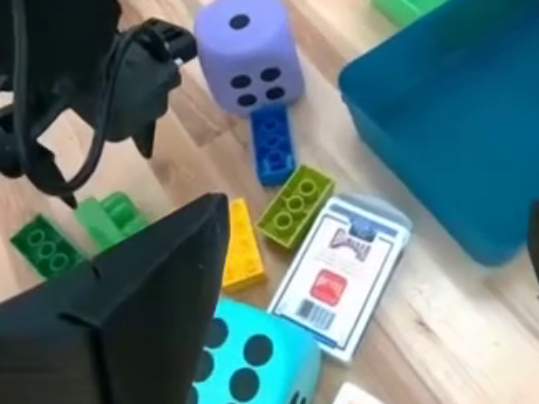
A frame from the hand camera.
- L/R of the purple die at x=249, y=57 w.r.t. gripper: left
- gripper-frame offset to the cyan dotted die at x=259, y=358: left by 50 millimeters / down by 172 millimeters / forward by 139 millimeters
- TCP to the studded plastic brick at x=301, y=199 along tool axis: 273 millimeters
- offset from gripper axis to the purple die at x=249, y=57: left by 74 millimeters / down by 43 millimeters
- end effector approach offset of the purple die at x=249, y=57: 321 millimeters
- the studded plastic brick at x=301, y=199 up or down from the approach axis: down
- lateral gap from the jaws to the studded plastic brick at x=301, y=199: left by 33 millimeters
